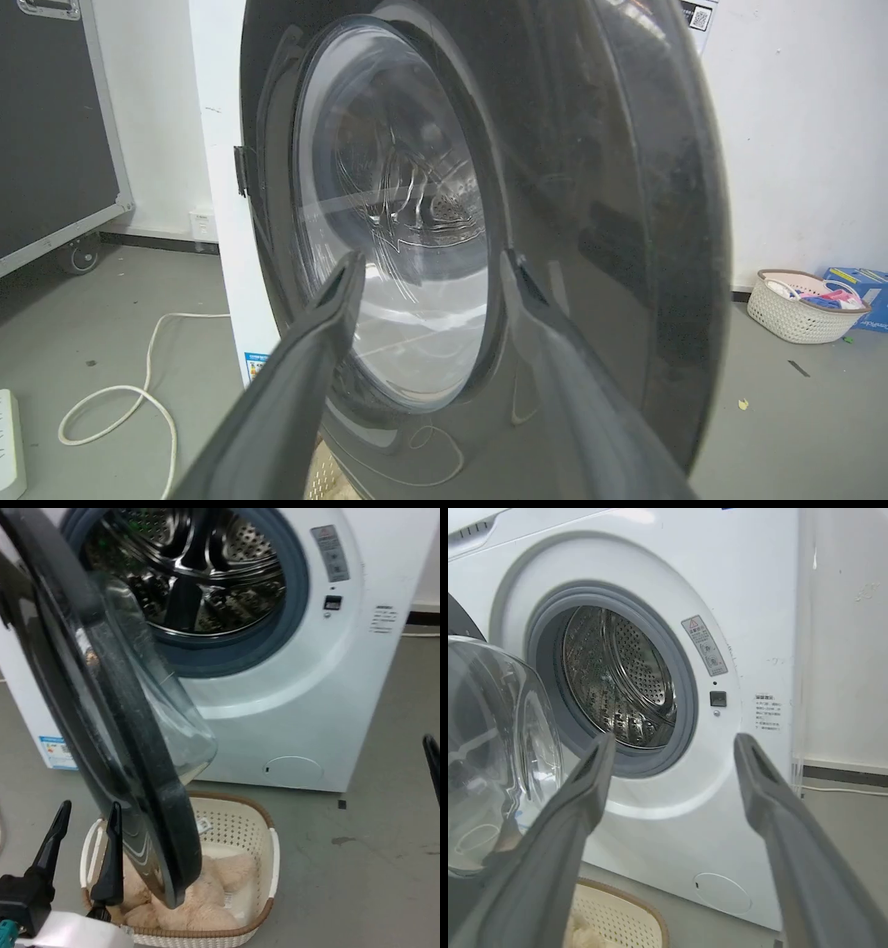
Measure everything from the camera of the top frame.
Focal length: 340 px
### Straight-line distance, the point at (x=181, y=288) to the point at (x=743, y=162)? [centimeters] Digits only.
168.8

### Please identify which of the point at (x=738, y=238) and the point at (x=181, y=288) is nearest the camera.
point at (x=181, y=288)

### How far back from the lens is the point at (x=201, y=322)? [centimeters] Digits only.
83.1

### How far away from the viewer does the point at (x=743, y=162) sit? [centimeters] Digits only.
99.0

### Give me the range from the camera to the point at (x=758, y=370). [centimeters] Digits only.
88.9

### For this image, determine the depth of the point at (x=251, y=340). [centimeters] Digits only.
56.5

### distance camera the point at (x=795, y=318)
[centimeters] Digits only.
100.0

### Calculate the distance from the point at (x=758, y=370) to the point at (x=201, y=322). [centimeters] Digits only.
147.7

